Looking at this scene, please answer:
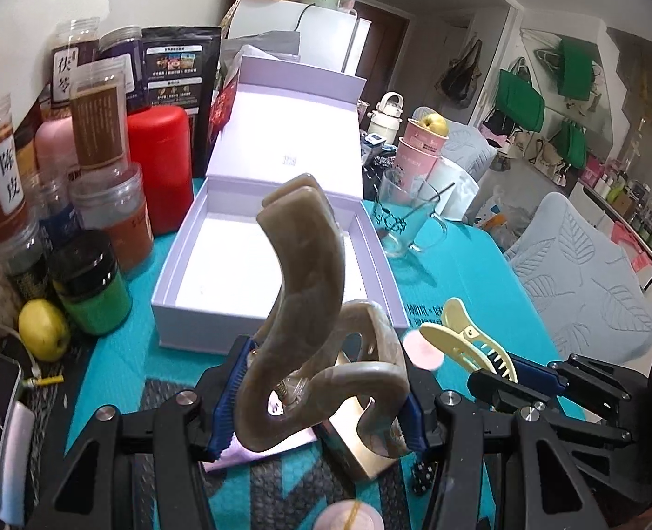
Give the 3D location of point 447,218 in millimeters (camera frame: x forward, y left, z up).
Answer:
(557, -257, 98)

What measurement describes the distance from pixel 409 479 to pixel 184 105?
524mm

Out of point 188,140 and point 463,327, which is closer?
point 463,327

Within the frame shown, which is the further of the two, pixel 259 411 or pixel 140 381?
pixel 140 381

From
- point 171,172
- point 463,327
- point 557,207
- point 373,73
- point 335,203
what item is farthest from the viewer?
point 373,73

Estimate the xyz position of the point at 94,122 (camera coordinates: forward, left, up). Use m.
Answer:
(0.165, 0.202, 0.127)

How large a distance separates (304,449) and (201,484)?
175 millimetres

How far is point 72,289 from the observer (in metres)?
0.16

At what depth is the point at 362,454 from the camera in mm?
168

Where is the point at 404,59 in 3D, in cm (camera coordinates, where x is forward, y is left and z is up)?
(289.9, -104.5, 265.6)

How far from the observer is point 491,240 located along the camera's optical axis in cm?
55.4

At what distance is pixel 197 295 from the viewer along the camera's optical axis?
0.27 metres

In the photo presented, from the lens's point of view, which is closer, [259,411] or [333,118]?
[259,411]

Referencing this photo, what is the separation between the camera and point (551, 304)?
18.05 inches

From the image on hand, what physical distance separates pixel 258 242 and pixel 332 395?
0.30 meters

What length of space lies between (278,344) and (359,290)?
0.27m

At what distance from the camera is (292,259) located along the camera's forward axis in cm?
6.2

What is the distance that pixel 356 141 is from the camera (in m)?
0.44

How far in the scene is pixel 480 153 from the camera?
600 millimetres

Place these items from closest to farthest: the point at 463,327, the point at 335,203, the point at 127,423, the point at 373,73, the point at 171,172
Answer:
1. the point at 127,423
2. the point at 463,327
3. the point at 171,172
4. the point at 335,203
5. the point at 373,73

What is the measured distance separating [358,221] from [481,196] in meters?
2.08

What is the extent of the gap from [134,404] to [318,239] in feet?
0.74

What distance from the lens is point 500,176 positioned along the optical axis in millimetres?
1902
